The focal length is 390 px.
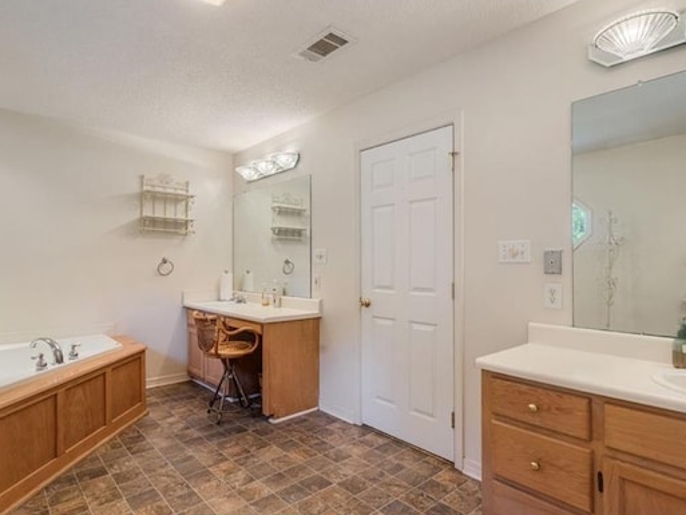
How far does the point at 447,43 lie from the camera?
2.30m

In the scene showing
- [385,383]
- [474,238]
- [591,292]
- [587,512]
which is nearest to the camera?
[587,512]

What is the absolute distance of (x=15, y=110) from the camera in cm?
310

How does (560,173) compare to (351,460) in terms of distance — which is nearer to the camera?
(560,173)

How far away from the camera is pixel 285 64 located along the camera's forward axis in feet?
8.14

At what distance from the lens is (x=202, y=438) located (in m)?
2.71

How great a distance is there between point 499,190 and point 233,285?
3.16 meters

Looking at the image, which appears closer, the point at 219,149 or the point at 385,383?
the point at 385,383

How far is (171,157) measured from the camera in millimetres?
4036

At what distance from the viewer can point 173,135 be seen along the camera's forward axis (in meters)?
3.82

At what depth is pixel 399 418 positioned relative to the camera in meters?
2.75

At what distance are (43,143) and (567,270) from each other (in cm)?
410

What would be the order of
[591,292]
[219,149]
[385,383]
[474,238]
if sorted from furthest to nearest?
[219,149] → [385,383] → [474,238] → [591,292]

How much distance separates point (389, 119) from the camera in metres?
2.81

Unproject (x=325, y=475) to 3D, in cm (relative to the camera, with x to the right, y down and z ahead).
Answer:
(-11, 127, 226)

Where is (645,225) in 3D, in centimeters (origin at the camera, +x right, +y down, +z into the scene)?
(130, -14, 178)

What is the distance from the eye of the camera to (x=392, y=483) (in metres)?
2.20

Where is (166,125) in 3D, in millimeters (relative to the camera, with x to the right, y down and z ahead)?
(-1650, -1234, 3502)

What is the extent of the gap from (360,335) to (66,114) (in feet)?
10.3

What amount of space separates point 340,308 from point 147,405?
76.1 inches

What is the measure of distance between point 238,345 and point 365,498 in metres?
1.58

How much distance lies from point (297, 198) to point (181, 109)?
124 centimetres

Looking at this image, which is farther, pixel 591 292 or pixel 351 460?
pixel 351 460
